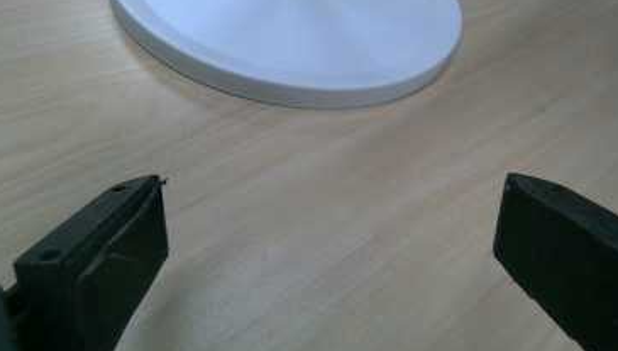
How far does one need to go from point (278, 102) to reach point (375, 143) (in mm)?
48

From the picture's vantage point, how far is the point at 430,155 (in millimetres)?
171

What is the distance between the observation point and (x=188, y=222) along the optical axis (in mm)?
130

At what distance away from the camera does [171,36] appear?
0.531 ft

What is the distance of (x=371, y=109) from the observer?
18.0 cm

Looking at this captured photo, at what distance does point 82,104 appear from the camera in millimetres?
148

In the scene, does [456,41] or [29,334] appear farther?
[456,41]

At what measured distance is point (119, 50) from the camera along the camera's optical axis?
0.551 ft

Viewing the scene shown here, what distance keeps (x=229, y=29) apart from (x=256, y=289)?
0.399 ft

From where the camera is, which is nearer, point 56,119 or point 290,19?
point 56,119

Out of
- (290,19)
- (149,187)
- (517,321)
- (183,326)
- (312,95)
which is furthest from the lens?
(290,19)

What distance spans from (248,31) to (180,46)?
0.034 m

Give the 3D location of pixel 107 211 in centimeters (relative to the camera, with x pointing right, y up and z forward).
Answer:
(-4.0, -0.7, 7.1)

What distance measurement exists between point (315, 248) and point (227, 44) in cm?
10.1

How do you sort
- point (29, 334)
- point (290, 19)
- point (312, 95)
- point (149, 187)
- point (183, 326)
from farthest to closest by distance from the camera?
point (290, 19)
point (312, 95)
point (183, 326)
point (149, 187)
point (29, 334)

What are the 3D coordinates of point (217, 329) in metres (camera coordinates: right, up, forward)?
(-0.028, -0.047, 0.113)

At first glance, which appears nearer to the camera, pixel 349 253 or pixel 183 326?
pixel 183 326

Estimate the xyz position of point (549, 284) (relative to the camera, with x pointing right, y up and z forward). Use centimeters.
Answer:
(4.9, -2.2, 7.7)

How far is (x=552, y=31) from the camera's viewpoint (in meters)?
0.260

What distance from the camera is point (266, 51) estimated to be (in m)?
0.171

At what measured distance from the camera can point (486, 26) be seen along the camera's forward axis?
24.6 centimetres

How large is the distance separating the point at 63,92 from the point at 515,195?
0.168 metres

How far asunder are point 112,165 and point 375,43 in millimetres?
139
